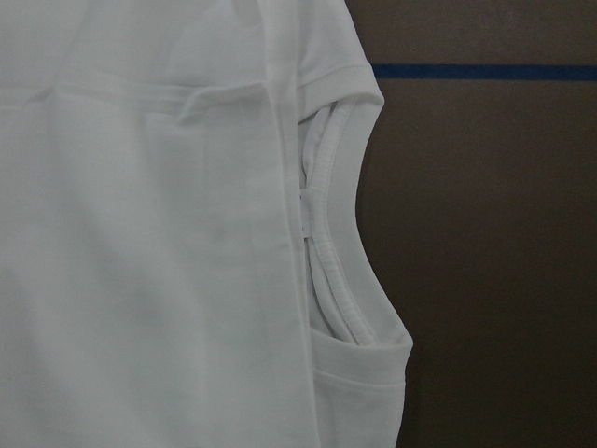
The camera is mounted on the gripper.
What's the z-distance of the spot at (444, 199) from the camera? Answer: That's 254 millimetres.
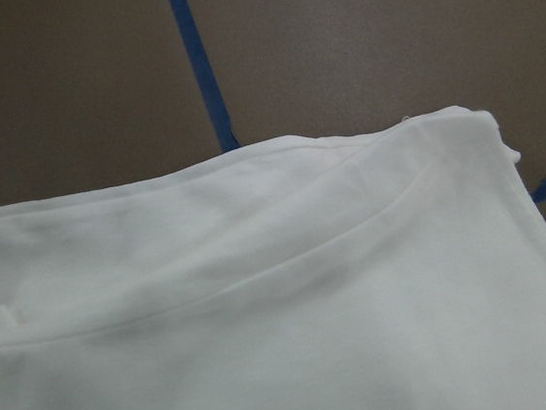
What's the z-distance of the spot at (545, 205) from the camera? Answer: That's 211 millimetres.
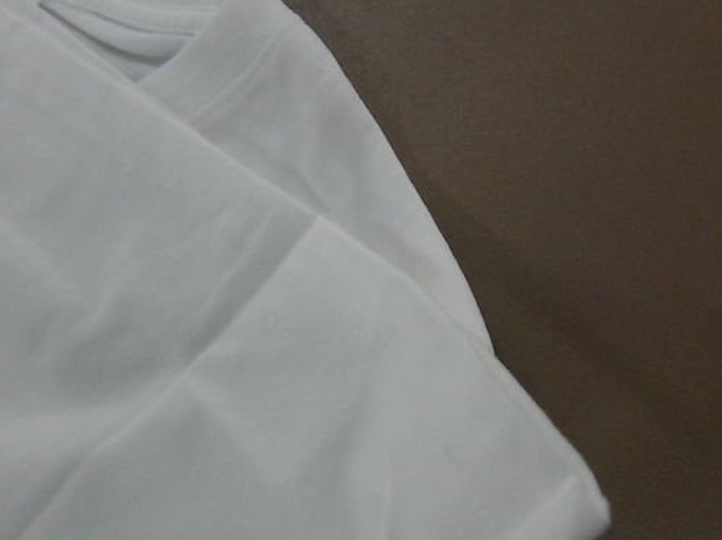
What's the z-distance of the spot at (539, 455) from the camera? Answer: That's 164 millimetres.
